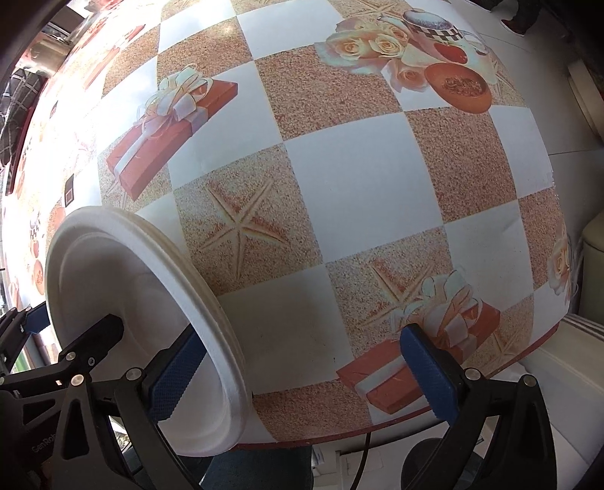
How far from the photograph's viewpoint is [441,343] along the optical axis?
0.109m

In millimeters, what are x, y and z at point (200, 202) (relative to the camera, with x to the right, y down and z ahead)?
(-54, -29, 112)

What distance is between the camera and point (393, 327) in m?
0.111

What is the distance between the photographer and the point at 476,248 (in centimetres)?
10.3

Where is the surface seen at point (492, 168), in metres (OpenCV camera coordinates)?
(0.112, -0.053, 0.097)

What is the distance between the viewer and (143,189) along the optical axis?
0.112 metres

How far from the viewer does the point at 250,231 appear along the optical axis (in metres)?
0.112

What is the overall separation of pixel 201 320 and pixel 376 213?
0.088 metres

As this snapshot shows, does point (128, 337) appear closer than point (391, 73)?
No

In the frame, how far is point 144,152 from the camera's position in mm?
110

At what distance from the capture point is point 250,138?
10.6cm

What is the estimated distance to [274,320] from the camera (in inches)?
4.54

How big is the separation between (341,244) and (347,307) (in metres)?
0.032

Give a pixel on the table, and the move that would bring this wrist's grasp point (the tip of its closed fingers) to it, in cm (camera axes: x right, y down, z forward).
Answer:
(362,181), offset (2.7, -7.3, -2.4)

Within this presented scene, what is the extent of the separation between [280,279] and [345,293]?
0.106 feet

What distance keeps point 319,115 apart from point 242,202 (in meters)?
0.060
